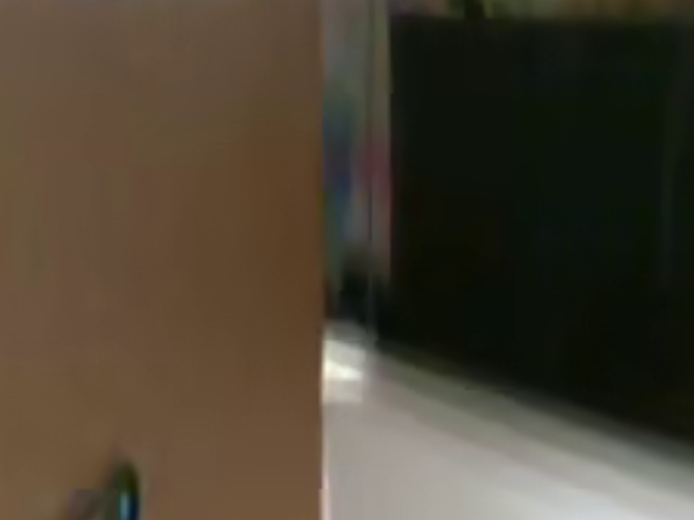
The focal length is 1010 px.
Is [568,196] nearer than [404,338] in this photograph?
No

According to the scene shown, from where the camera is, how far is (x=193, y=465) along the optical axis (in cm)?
97.7

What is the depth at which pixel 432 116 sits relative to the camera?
43.24 inches

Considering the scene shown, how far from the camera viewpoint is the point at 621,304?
48.92 inches

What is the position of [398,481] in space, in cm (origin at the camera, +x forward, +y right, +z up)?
(98.3, 4.3, -20.8)

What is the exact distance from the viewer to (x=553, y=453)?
0.841 metres

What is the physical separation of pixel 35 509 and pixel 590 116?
2.414 feet

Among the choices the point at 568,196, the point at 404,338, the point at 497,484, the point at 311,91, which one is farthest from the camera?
the point at 568,196

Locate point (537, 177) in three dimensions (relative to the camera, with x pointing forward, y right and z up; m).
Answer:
(1.170, 0.198, 0.090)

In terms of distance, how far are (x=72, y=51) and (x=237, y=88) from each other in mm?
163

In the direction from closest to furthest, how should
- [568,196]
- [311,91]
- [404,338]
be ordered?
[311,91]
[404,338]
[568,196]

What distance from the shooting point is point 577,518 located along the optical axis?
0.820 m

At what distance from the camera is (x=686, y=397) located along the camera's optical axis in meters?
1.302

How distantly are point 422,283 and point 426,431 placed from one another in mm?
219

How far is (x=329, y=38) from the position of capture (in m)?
1.090

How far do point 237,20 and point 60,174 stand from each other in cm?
22.0

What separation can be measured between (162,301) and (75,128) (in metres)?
0.183

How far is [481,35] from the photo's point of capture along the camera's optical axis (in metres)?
1.117

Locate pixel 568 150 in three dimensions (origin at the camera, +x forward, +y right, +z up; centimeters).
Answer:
(118.8, 23.3, 12.1)

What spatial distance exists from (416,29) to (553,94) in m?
0.183

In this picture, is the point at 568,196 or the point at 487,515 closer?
the point at 487,515

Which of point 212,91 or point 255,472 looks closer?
point 212,91

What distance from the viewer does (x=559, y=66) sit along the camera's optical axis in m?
1.171
